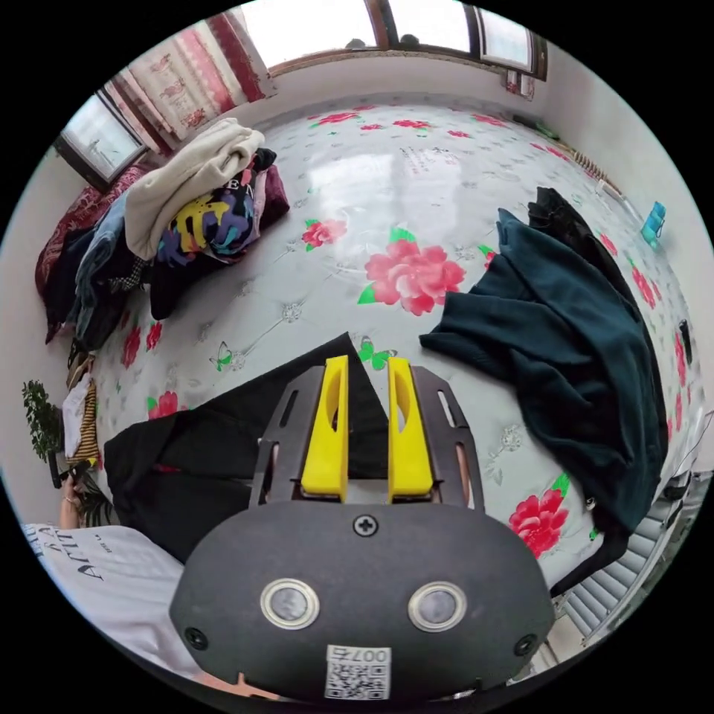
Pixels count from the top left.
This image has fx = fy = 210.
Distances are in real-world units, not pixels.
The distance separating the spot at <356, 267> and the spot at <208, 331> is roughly 33.3 centimeters.
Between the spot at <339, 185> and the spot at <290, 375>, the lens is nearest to the spot at <290, 375>.
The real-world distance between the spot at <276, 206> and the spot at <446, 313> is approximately 44.3 centimeters.
